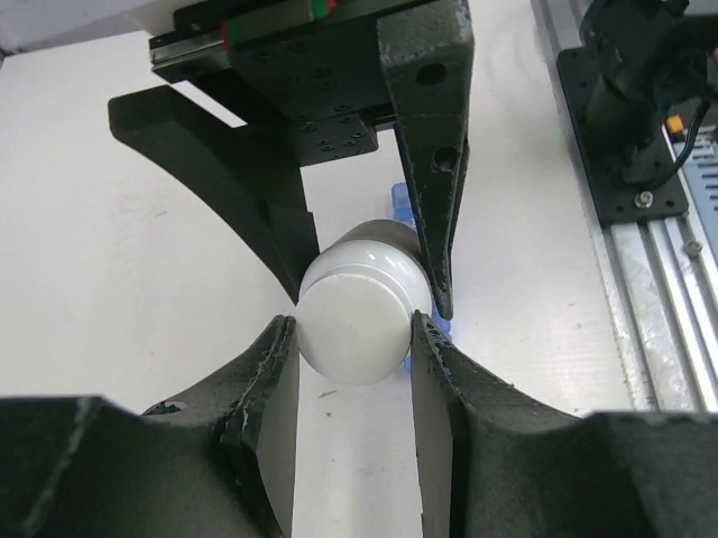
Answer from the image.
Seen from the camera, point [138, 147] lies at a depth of 12.5 cm.
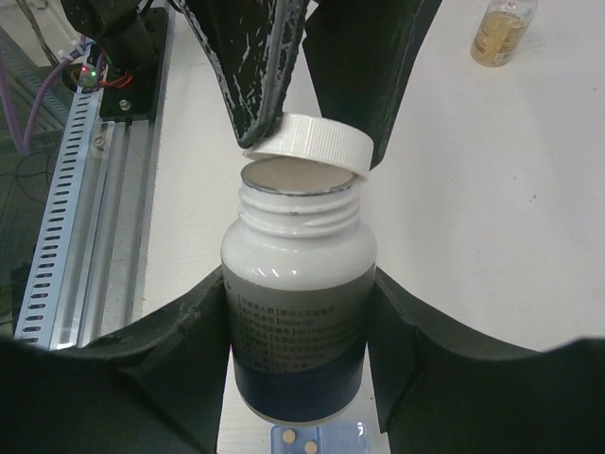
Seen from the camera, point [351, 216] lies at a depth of 10.5 cm.
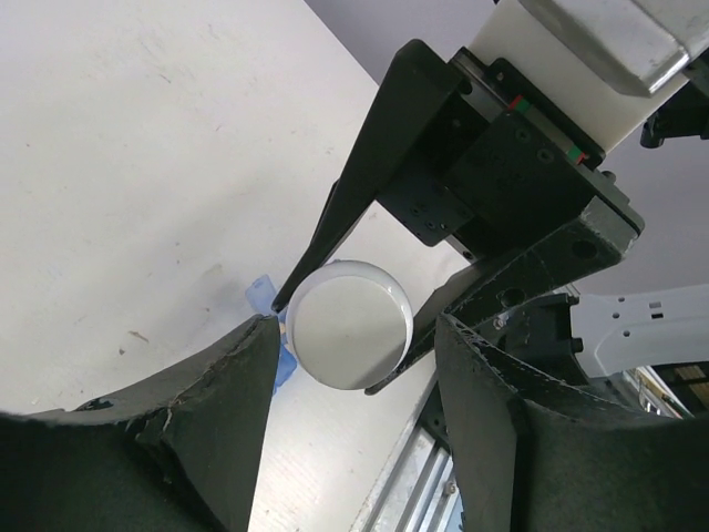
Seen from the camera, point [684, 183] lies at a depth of 56.1 cm.
